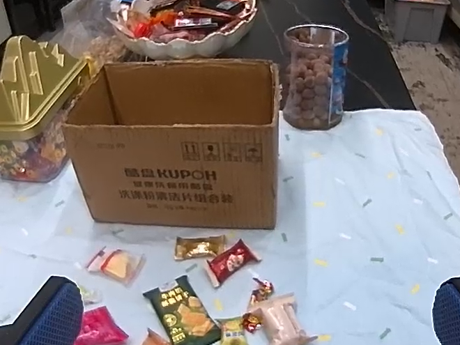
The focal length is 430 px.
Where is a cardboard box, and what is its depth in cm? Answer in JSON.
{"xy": [182, 178], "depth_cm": 46.2}
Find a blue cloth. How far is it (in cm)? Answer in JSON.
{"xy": [364, 250], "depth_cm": 47.9}
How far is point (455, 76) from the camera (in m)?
1.62
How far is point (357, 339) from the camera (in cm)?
39.1
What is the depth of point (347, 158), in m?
0.61
